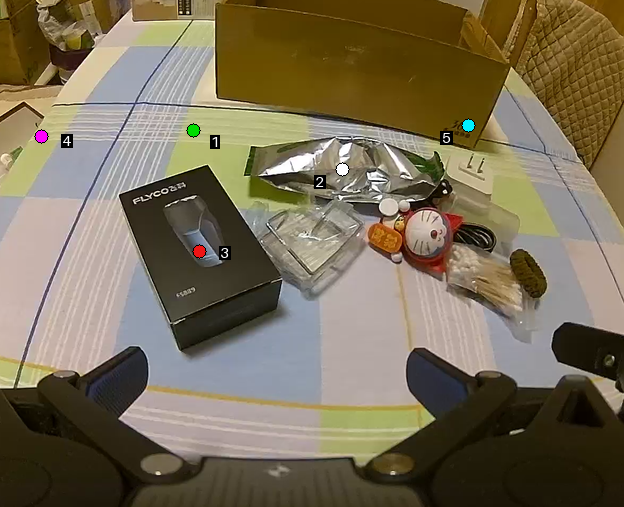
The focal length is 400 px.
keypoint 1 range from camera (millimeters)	417
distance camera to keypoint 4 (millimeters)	381
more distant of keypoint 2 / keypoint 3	keypoint 2
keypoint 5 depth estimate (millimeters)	447
